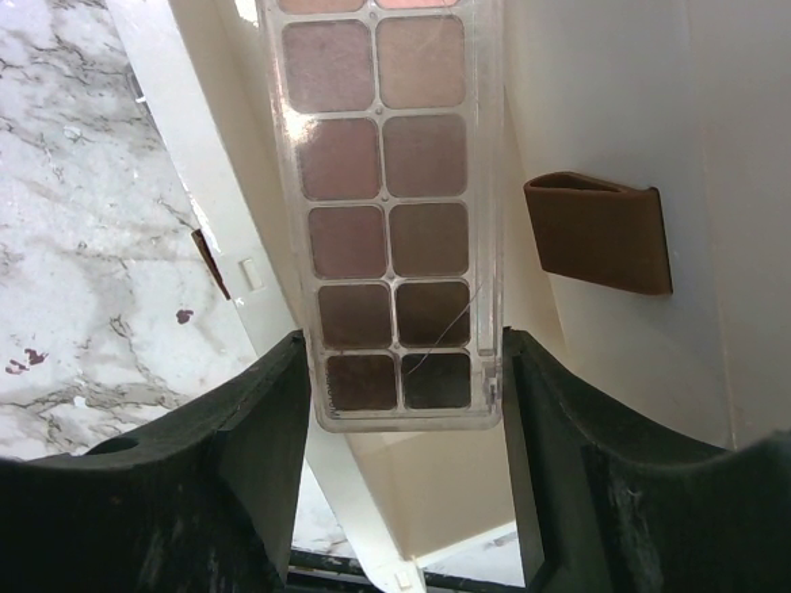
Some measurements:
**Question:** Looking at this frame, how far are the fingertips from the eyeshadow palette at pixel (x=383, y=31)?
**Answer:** 80 mm.

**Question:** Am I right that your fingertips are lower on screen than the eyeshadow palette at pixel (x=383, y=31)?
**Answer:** Yes.

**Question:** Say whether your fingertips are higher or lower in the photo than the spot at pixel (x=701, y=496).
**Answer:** Higher.

